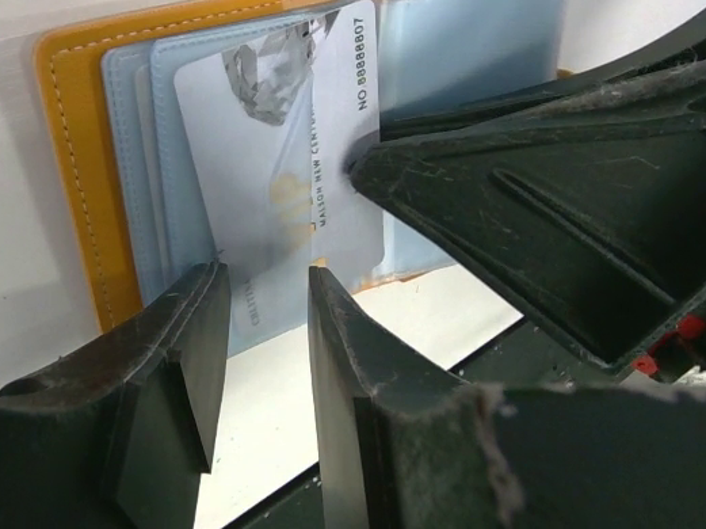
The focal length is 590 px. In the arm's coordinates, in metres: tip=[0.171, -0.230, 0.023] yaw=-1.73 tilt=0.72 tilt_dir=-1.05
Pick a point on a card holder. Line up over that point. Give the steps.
Card holder: at (100, 118)
Going straight down, the gripper lands at: (249, 262)
Gap right in the image: about -0.032 m
Gap up in the image: about 0.044 m
Image right, in the arm's axes = (cos(yaw), sin(yaw)) = (cos(-1.73), sin(-1.73)) = (-0.159, -0.987)
Image up, in the arm's axes = (-sin(yaw), cos(yaw)) = (0.987, -0.159)
Move = gap right * image right + gap up * image up = -0.032 * (-0.159, -0.987) + 0.044 * (0.987, -0.159) = (0.049, 0.025) m
New position = tip + move = (0.171, -0.230) + (0.049, 0.025) = (0.220, -0.205) m
Distance to move = sqrt(0.049^2 + 0.025^2) = 0.055 m
Lined up before moving (within 0.02 m)? 0.055 >= 0.02, so no
